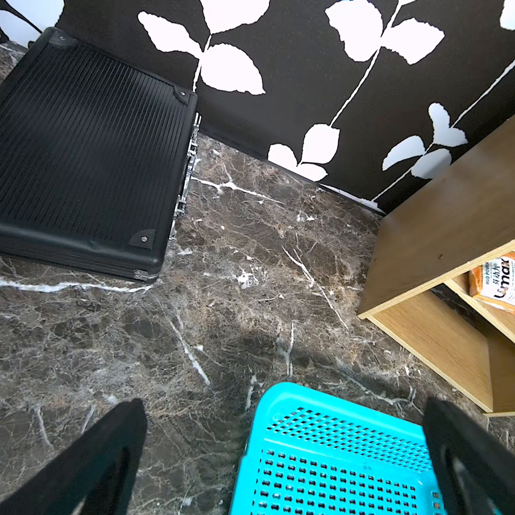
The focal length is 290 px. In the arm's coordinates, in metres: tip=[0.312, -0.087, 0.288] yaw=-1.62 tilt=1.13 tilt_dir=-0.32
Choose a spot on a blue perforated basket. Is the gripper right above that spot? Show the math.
Blue perforated basket: pixel (328, 401)
Going straight down, the gripper lands at: (157, 443)
Error right in the picture ~ 0.127 m
Error up in the picture ~ 0.028 m
Picture right, in the arm's axes = (cos(yaw), sin(yaw)) = (cos(-1.62), sin(-1.62)) = (-0.049, -0.999)
Picture up, in the arm's axes = (-sin(yaw), cos(yaw)) = (0.999, -0.049)
Move = error right * picture right + error up * picture up = 0.127 * (-0.049, -0.999) + 0.028 * (0.999, -0.049) = (0.022, -0.128) m
Target = tip + move = (0.312, -0.087) + (0.022, -0.128) = (0.334, -0.215) m
Length of the move = sqrt(0.022**2 + (-0.128)**2) = 0.130 m
Lined up (within 0.02 m)? 0.130 >= 0.02, so no
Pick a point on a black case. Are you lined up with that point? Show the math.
Black case: pixel (60, 147)
Going straight down, the gripper lands at: (157, 443)
Error right in the picture ~ -0.169 m
Error up in the picture ~ 0.253 m
Picture right, in the arm's axes = (cos(yaw), sin(yaw)) = (cos(-1.62), sin(-1.62)) = (-0.049, -0.999)
Picture up, in the arm's axes = (-sin(yaw), cos(yaw)) = (0.999, -0.049)
Move = error right * picture right + error up * picture up = -0.169 * (-0.049, -0.999) + 0.253 * (0.999, -0.049) = (0.261, 0.156) m
Target = tip + move = (0.312, -0.087) + (0.261, 0.156) = (0.573, 0.069) m
Length of the move = sqrt(0.261**2 + 0.156**2) = 0.304 m
Lined up (within 0.02 m)? 0.304 >= 0.02, so no
